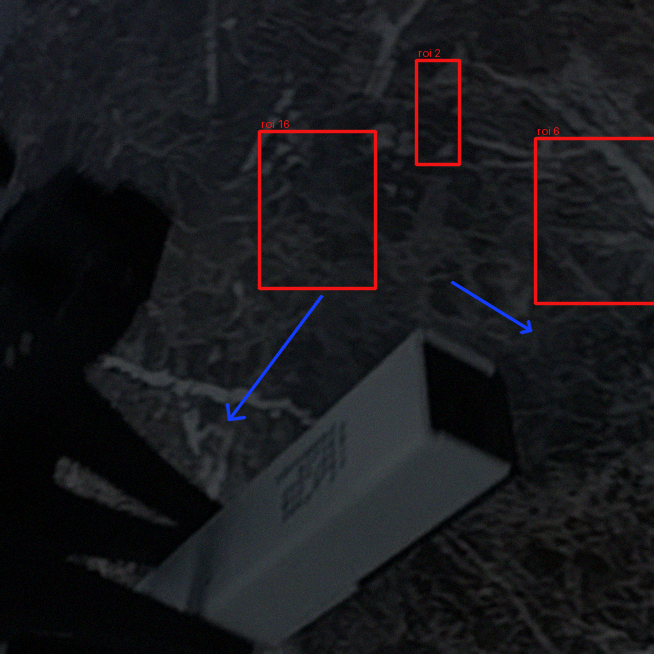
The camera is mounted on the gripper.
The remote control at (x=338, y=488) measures 33 mm across.
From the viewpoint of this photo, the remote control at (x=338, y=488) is 201 mm away.
